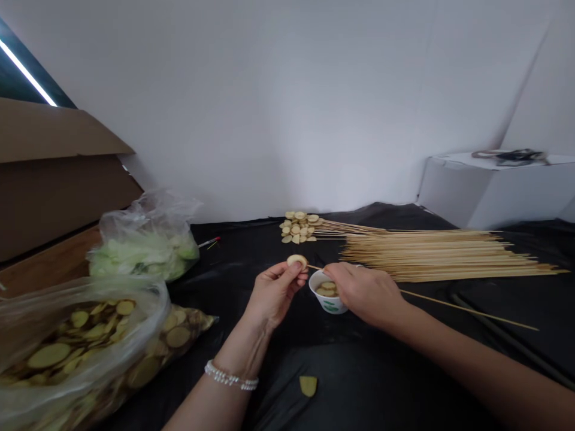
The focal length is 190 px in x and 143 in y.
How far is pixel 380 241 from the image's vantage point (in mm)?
460

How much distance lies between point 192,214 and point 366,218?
51.6 cm

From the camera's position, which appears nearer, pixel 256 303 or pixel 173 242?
pixel 256 303

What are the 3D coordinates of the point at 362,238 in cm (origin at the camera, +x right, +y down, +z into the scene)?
(20.7, 8.6, 50.3)

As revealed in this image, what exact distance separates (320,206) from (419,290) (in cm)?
45.3

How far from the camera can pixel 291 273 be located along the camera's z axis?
28.0cm

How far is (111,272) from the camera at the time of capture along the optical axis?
1.192 ft

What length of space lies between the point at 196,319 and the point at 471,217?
0.681m

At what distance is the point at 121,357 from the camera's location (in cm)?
21.4

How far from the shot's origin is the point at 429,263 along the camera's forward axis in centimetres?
37.7

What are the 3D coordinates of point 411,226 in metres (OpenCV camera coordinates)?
(0.361, 0.043, 0.526)

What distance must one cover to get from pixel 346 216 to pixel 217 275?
0.461 metres

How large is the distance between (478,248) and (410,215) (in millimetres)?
233

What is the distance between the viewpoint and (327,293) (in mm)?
308

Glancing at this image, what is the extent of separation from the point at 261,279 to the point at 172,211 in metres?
0.320

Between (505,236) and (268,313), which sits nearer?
(268,313)

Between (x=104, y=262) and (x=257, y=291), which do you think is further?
(x=104, y=262)

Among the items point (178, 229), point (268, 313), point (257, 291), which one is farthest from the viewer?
point (178, 229)

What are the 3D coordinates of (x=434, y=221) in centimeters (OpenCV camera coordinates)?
(43.9, 2.6, 53.5)

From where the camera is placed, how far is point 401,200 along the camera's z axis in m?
0.676

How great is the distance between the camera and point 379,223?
0.564m

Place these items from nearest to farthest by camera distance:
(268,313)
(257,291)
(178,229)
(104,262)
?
1. (268,313)
2. (257,291)
3. (104,262)
4. (178,229)

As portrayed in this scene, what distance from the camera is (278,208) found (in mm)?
709
